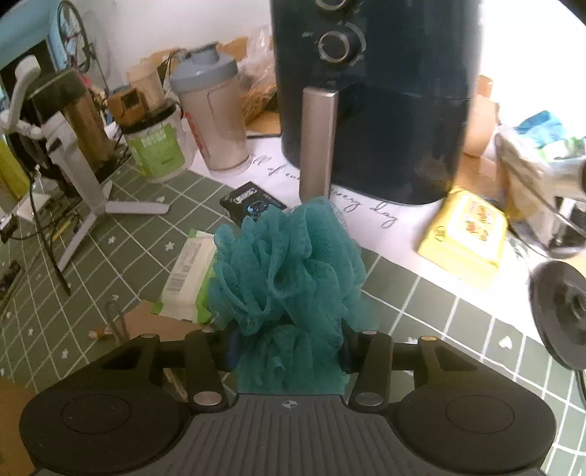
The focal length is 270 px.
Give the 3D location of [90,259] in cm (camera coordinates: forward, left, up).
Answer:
(32.3, 28.7, -0.6)

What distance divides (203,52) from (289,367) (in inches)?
13.06

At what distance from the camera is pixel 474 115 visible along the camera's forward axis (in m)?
0.336

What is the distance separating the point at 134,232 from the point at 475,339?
0.433 metres

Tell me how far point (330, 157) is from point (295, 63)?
0.395 ft

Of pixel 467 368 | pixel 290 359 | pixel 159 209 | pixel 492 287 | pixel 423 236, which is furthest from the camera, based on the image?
pixel 159 209

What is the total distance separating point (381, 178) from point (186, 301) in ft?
0.822

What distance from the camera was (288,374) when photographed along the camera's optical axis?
0.113 metres

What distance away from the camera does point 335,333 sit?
111mm

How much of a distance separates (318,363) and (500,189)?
0.348 m

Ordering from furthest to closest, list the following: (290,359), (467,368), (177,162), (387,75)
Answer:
(177,162) → (387,75) → (290,359) → (467,368)

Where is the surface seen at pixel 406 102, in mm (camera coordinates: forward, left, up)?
(217, -113, 147)

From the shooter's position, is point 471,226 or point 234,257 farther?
point 471,226

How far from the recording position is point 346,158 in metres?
0.301

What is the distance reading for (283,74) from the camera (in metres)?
0.278

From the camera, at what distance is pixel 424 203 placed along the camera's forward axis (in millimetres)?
312

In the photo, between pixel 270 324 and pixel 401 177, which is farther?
pixel 401 177

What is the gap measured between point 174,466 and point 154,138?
42.3 centimetres

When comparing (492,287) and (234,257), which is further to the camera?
(492,287)

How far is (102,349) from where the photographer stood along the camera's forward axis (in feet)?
0.781

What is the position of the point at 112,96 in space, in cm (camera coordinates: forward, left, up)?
(29.9, 26.6, 24.0)

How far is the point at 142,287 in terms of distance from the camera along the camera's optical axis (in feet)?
0.936

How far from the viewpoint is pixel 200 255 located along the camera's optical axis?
27.9 cm
